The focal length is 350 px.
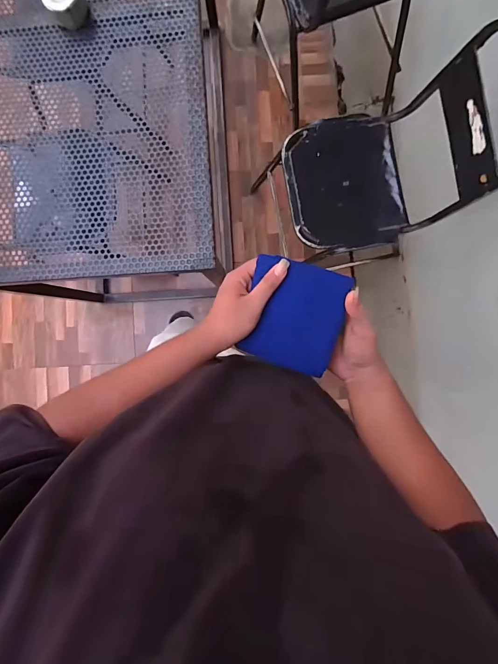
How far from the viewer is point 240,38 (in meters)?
1.39

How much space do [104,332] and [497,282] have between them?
1.36 meters

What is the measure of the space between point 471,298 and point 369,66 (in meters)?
1.00

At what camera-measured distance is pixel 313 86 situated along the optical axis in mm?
1387

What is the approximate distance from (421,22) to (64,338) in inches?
66.08

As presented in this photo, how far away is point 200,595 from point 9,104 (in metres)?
1.14

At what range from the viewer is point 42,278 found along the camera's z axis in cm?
73.5

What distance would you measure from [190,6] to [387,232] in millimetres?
724

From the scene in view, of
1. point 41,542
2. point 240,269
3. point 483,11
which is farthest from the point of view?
point 483,11

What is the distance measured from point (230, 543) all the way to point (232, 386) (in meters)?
0.18

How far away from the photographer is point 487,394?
0.96m

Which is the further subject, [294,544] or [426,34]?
[426,34]

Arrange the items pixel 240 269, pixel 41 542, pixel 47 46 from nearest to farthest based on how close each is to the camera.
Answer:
pixel 41 542 < pixel 240 269 < pixel 47 46

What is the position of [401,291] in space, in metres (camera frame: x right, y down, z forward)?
(0.614, -0.172, 1.432)

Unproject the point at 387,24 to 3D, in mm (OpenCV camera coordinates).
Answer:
(494, -1106, 1192)

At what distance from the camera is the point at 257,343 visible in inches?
17.71

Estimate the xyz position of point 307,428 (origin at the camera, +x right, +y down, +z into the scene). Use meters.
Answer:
(0.058, 0.096, 0.366)

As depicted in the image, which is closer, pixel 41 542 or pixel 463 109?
pixel 41 542

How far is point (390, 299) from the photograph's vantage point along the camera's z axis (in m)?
1.45

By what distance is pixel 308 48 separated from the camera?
1351 millimetres

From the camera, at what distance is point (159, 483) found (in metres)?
0.22

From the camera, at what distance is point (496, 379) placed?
3.086 ft

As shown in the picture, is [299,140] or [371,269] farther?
[371,269]
